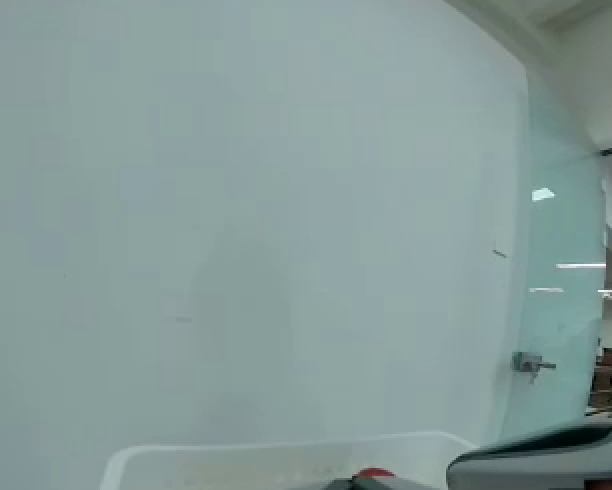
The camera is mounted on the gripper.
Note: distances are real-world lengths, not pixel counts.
From the spot at pixel (x=553, y=371) to the spot at pixel (x=145, y=339) it is 153.2 centimeters.
From the viewpoint of this photo, the spot at pixel (x=509, y=395) is 86.8 centimeters away.
Comparing the spot at pixel (x=145, y=339) with the spot at pixel (x=509, y=245), the nearer to the camera is the spot at pixel (x=145, y=339).
The distance from the camera to the spot at pixel (x=521, y=179) comes out to 112.7 centimeters.
As far as I can tell, the spot at pixel (x=553, y=371) is 98.0 centimeters from the camera.
Looking through the camera, the spot at pixel (x=447, y=429) is about 84.8 centimeters away.
The actual distance between the spot at pixel (x=465, y=75) and the spot at pixel (x=447, y=429) is close to 138.2 centimeters.
From the lens, the spot at pixel (x=465, y=75) is about 110.5 centimeters away.
